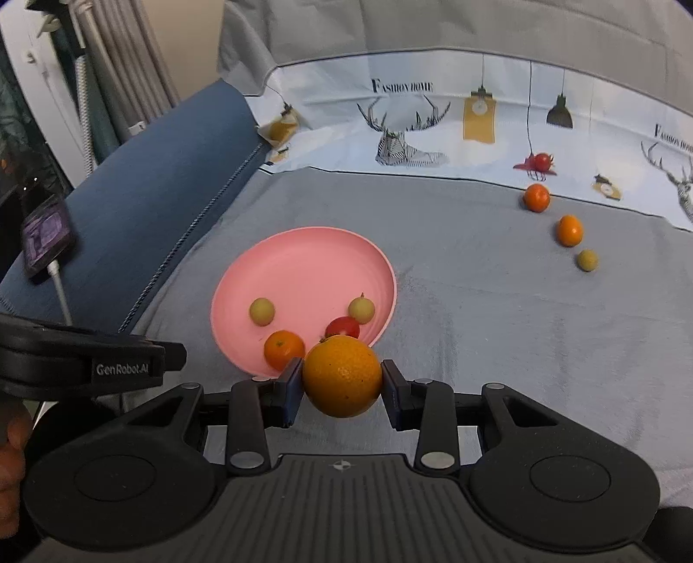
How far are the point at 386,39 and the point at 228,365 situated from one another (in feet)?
1.932

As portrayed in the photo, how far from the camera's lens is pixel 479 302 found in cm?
32.3

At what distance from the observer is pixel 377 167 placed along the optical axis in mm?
510

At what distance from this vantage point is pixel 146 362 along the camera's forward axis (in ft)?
0.388

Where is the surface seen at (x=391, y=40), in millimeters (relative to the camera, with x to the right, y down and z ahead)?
(85, -455, 457)

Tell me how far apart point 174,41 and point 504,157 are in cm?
100.5

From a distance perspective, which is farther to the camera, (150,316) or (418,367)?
(150,316)

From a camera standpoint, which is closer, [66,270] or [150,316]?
[66,270]

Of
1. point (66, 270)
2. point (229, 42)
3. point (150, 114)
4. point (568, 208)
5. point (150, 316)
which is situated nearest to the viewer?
point (66, 270)

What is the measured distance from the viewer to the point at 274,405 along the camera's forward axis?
0.093 metres

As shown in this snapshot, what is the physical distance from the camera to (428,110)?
521mm

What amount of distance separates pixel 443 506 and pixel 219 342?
0.301 meters

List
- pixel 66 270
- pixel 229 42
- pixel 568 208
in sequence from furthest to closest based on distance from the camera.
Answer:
pixel 229 42 > pixel 568 208 > pixel 66 270

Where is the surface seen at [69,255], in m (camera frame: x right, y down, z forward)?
(-0.302, -0.038, 0.258)

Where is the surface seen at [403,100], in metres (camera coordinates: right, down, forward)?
(0.110, -0.355, 0.528)

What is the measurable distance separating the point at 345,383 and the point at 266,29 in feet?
2.231

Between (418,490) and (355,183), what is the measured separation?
0.484m

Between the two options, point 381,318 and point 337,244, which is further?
point 337,244

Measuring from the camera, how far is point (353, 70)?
520 mm

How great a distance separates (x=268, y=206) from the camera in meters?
0.476

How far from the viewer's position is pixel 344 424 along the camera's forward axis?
267 millimetres

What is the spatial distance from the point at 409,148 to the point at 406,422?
527mm

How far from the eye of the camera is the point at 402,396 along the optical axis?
0.103m
